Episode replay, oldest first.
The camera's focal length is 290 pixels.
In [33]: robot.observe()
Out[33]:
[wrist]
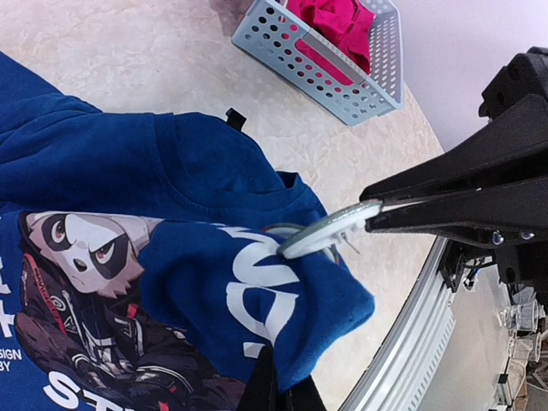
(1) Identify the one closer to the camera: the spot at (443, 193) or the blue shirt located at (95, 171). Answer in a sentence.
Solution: The spot at (443, 193) is the nearer one.
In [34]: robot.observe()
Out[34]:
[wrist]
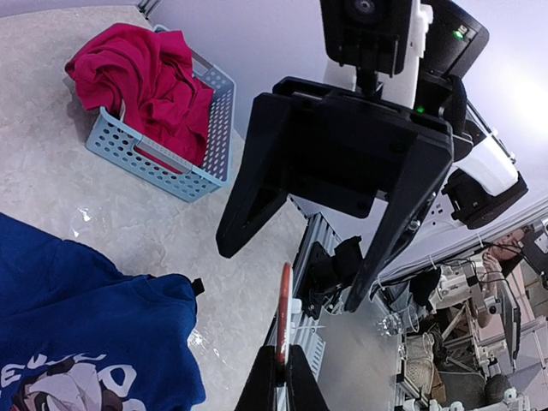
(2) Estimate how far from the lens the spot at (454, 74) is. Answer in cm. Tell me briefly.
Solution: Roughly 17.0cm from the viewpoint.
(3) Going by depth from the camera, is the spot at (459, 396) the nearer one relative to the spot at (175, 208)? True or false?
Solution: false
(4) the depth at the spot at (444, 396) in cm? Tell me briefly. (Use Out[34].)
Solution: Around 107.7cm.
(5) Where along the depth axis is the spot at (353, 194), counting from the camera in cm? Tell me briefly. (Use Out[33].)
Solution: Roughly 35.5cm.
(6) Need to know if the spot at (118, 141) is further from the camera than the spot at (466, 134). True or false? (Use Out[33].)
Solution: false
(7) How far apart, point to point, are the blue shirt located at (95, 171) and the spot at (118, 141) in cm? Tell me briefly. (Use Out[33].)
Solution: Approximately 2.7cm.
